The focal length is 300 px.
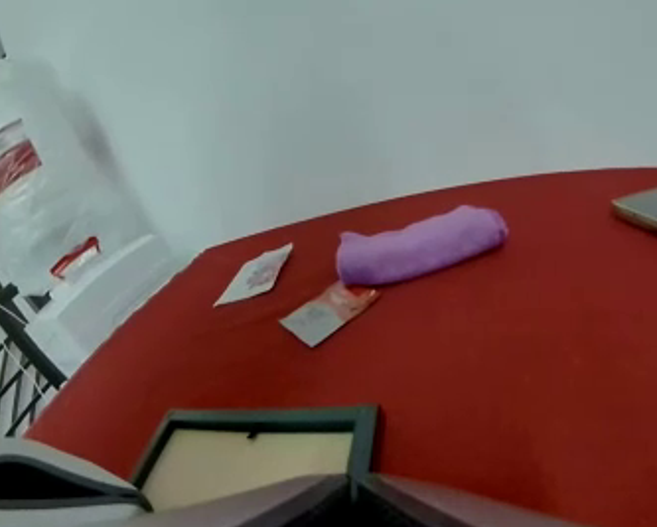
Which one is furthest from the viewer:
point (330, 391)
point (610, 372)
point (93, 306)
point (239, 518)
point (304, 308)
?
point (93, 306)

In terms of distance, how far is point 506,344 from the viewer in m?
0.147

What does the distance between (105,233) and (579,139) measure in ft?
2.639

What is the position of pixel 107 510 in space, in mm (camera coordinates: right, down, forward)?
(-104, 104, 88)

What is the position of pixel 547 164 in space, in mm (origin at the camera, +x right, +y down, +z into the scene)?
(295, -150, 356)

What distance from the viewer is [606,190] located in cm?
26.5

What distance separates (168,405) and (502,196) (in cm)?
41.3

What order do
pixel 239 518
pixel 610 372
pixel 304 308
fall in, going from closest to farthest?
pixel 239 518
pixel 610 372
pixel 304 308

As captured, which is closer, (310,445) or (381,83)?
(310,445)

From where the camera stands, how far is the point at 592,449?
0.260 feet

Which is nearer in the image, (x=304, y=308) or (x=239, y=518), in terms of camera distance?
(x=239, y=518)

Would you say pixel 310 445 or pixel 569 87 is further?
pixel 569 87

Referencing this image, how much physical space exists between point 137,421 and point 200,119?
0.496 m

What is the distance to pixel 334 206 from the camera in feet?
1.655

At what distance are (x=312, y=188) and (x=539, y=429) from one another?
466 mm

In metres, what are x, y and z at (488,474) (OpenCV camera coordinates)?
(0.065, 0.083, 0.091)

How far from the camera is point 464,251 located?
0.757ft

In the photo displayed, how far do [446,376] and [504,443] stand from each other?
0.049 m

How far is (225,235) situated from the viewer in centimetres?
61.6

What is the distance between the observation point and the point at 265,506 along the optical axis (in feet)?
0.207

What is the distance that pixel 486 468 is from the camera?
9.3cm

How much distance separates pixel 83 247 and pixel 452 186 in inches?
25.51

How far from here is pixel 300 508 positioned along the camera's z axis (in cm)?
6.5
